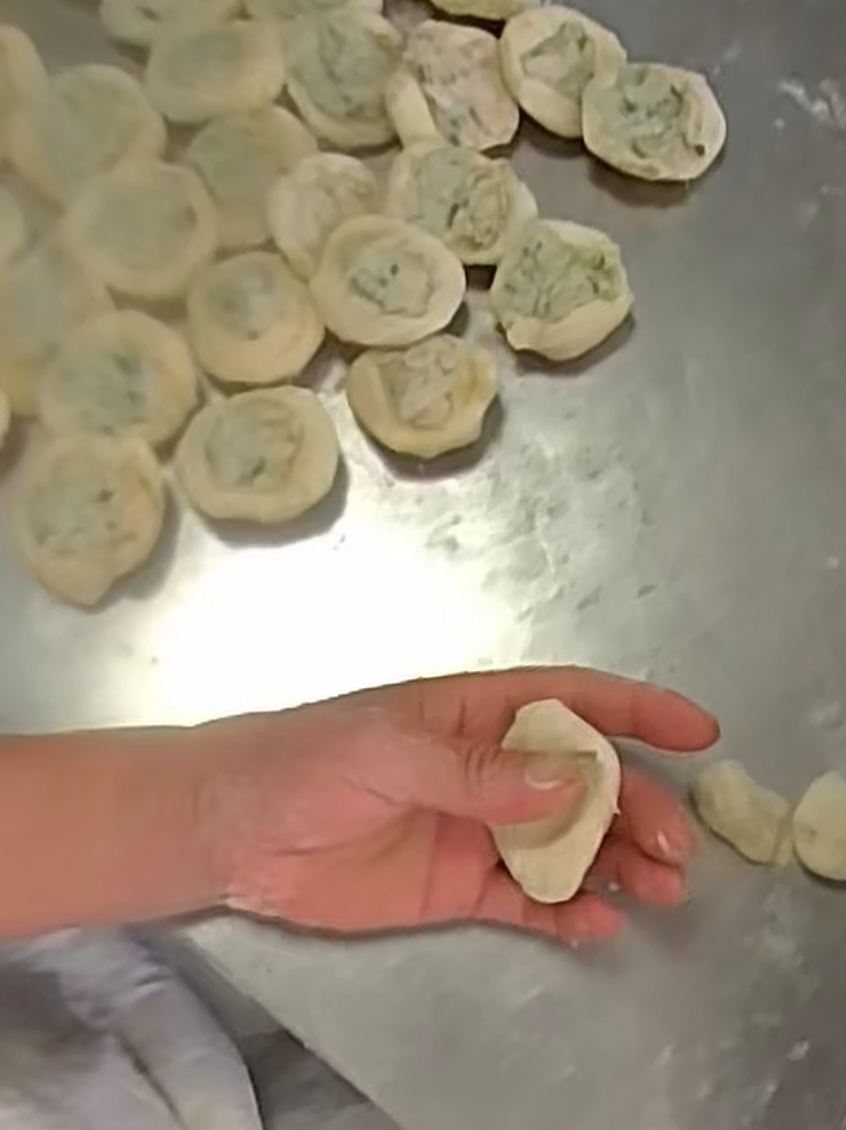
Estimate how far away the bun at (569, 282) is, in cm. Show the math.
Edges: (489, 294), (632, 294)
True span ≈ 5.8 cm
Span in the image = 632 - 489 = 143 px
Focal length ≈ 1150 px
Distance = focal length * true span / span in the image = 1150 * 5.8 / 143 = 46.6 cm
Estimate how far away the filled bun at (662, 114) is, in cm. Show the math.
Edges: (581, 121), (726, 121)
True span ≈ 6.1 cm
Span in the image = 726 - 581 = 145 px
Distance = focal length * true span / span in the image = 1150 * 6.1 / 145 = 48.4 cm
